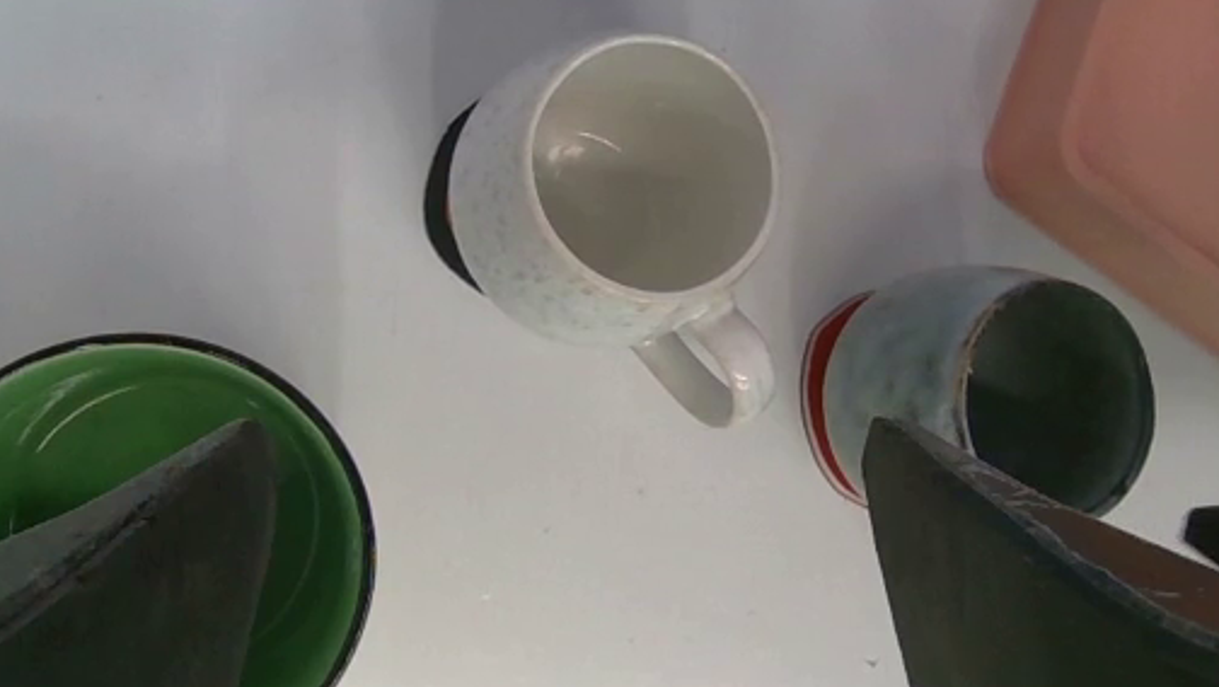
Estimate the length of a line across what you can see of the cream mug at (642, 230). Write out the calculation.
True size: about 9.4 cm
Opposite edges: (450, 226), (766, 233)
Size in the image = sqrt((766 - 450)^2 + (233 - 226)^2) = 316 px
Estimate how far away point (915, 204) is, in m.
0.42
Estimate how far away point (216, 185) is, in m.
0.34
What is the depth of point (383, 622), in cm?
34.7
